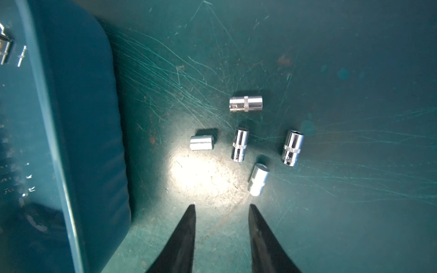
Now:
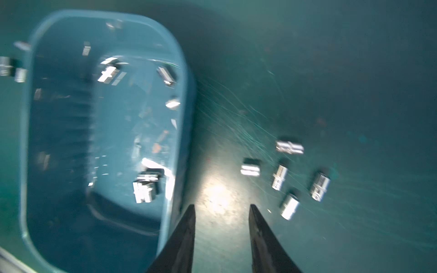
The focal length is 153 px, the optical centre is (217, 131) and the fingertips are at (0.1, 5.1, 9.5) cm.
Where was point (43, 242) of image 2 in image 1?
out of view
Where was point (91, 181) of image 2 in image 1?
[24, 192]
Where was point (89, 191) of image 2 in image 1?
[24, 202]
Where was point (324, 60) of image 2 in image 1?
out of view
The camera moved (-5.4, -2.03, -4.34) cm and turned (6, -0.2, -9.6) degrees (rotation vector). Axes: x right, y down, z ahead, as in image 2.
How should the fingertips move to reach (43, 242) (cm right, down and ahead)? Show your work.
In image 1: out of view, so can't triangulate
Depth ≈ 16.1 cm
Right of the camera ≈ -18.3 cm
Down from the camera ≈ 10.9 cm
Offset = (right, down, depth) - fingertips = (-18.3, 10.9, 16.1) - (0.1, 5.1, 9.5) = (-18.4, 5.8, 6.6) cm
Is that point where the fingertips would close? no
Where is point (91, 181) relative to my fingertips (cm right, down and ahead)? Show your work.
In image 1: (24, 192)
Lens distortion: small
Corrected for the turn = (24, 192) rotated by (-6, 0.2, 9.6) degrees = (9, 176)
Parallax in x = 9 - 91 = -82 px
Pixels from centre = 9 - 217 = -208 px
Depth = (focal length · move right - pixels from centre · move ahead) / parallax = (153 · (-5.4) - (-208) · (-4.34)) / (-82) = (-826.2 - 902.72) / (-82) = -1728.92 / (-82) = 21.1 cm
Right of the camera ≈ -17.4 cm
Down from the camera ≈ 6.4 cm
Offset = (right, down, depth) - fingertips = (-17.4, 6.4, 21.1) - (0.1, 5.1, 9.5) = (-17.5, 1.3, 11.6) cm
Is that point where the fingertips would close? no
